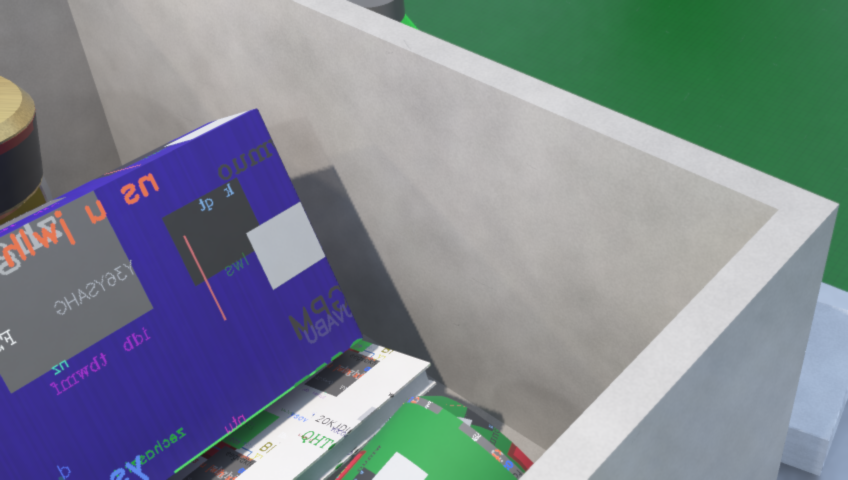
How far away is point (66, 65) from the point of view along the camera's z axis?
1.747ft

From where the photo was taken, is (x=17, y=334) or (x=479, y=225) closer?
(x=17, y=334)

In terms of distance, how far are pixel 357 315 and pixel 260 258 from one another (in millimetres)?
109

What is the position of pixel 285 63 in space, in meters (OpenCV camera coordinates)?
(-0.052, -0.067, 0.416)

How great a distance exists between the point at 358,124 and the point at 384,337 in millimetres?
117

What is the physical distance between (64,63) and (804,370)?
0.363 metres

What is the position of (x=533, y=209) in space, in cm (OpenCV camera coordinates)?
(3.6, -1.0, 36.1)

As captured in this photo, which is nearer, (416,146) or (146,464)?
(146,464)

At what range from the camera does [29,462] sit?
0.334 m

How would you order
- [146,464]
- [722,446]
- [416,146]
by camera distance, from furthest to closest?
1. [416,146]
2. [146,464]
3. [722,446]

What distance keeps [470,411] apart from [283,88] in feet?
0.513

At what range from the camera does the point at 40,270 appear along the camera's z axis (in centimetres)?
34.0

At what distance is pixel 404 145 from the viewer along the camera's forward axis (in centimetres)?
39.2

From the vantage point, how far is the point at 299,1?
0.389 m

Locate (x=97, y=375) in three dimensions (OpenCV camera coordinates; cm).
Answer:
(-10.3, 4.3, 35.0)

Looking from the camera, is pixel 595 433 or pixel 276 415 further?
pixel 276 415

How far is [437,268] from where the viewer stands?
0.422 meters

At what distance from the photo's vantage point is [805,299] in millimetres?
303

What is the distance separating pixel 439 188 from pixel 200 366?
0.338 ft

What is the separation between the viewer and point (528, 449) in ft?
1.453

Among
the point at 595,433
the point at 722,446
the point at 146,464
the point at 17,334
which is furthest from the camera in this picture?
the point at 146,464

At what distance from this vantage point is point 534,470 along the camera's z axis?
0.234m

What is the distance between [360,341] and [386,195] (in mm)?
59
